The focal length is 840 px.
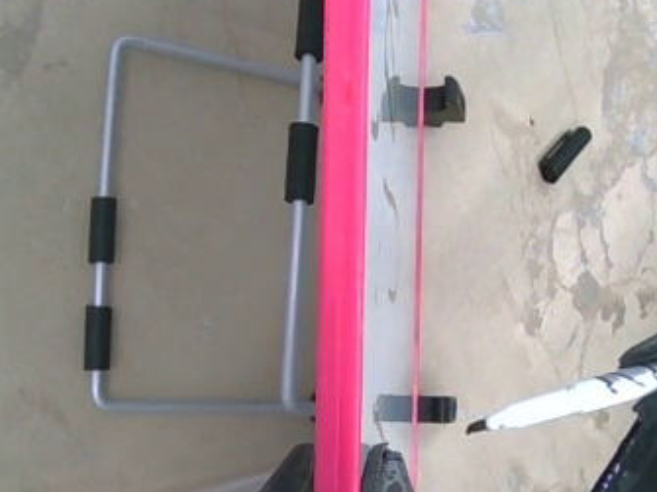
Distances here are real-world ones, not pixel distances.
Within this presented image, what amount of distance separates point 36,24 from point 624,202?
1.131 ft

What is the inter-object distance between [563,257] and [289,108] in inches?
7.39

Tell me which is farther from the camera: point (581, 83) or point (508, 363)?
point (581, 83)

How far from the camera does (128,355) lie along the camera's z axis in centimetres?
35.3

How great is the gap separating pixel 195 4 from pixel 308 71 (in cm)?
5.7

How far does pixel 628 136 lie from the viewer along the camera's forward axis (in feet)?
1.700

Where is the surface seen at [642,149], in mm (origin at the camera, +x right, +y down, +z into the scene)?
(198, -60, 523)

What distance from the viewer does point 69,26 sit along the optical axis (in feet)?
1.165

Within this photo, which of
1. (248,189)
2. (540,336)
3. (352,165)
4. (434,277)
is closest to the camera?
(352,165)

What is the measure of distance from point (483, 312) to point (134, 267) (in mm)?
190

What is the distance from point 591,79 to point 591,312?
0.459ft

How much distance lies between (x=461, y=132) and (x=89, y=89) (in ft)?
0.631

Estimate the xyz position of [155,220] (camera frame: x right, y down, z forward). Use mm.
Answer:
(-72, -10, 365)

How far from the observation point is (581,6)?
1.660ft

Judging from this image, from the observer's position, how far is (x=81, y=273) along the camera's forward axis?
348 mm

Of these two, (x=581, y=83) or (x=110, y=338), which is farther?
(x=581, y=83)

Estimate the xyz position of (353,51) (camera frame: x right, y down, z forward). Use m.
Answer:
(0.004, -0.025, 0.113)

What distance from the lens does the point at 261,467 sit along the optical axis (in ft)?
1.234

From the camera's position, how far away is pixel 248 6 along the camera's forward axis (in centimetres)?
39.6

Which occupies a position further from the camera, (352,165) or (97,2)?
(97,2)

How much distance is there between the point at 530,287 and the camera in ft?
1.538

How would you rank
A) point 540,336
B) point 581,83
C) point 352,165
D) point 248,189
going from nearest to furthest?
point 352,165
point 248,189
point 540,336
point 581,83

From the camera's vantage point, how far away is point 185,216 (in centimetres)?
37.1
